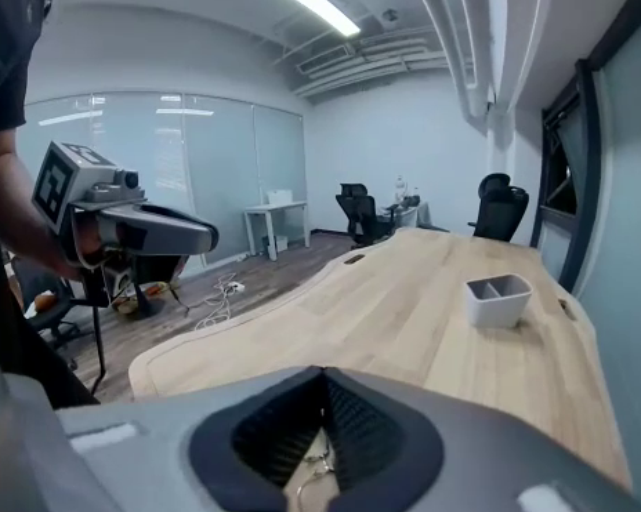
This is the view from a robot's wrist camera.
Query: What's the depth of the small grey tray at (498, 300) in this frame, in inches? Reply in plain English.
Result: The range from the camera to the small grey tray at (498, 300) is 13 inches.
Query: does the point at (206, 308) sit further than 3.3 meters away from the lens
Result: no
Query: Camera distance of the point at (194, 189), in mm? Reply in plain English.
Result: The range from the camera to the point at (194, 189) is 2444 millimeters.
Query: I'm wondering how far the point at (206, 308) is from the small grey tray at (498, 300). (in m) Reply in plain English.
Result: Taking depth into account, the small grey tray at (498, 300) and the point at (206, 308) are 2.14 meters apart.
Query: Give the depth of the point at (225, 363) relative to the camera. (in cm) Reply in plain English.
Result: The camera sees the point at (225, 363) at a depth of 31 centimeters.
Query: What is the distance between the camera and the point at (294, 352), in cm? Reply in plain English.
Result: The point at (294, 352) has a depth from the camera of 34 centimeters.
